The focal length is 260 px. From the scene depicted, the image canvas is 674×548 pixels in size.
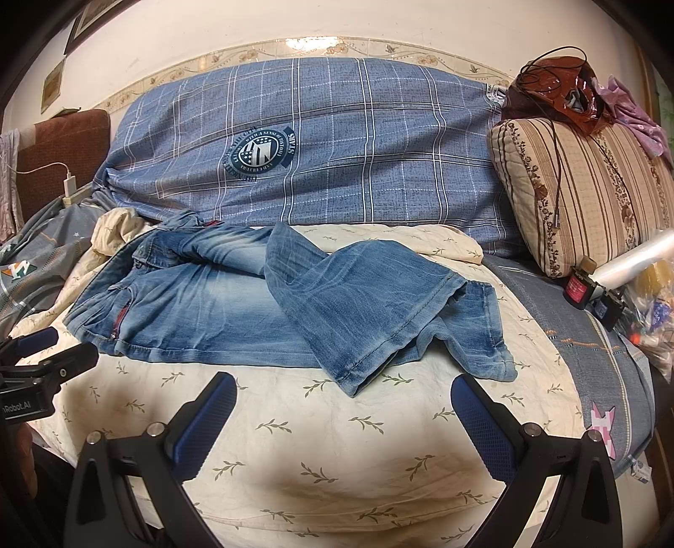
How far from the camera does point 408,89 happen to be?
42.0 cm

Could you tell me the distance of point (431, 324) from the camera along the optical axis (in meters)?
0.205

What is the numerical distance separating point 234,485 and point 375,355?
0.145 meters

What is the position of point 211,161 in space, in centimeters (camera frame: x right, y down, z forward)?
(-27.2, -28.2, 44.3)

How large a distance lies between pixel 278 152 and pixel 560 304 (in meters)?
0.588

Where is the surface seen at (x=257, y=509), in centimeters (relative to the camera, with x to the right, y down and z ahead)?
(-5.6, 14.3, 12.3)

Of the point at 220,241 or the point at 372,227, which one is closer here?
the point at 220,241

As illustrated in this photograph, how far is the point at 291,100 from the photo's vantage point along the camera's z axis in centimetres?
43.3

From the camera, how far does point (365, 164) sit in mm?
452

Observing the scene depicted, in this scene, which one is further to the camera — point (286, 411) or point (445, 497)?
point (286, 411)

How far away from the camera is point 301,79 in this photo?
420mm

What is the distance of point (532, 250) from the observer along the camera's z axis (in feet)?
1.264

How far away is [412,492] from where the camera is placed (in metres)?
0.130

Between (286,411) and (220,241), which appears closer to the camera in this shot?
(286,411)

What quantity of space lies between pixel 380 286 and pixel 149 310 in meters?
0.254

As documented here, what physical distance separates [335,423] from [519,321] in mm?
259

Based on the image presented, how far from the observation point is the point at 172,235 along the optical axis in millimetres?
333

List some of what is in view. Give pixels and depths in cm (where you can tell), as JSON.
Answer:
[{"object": "striped cushion", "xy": [589, 189]}, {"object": "plastic bag", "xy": [632, 295]}, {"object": "jeans", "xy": [295, 303], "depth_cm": 22.7}]
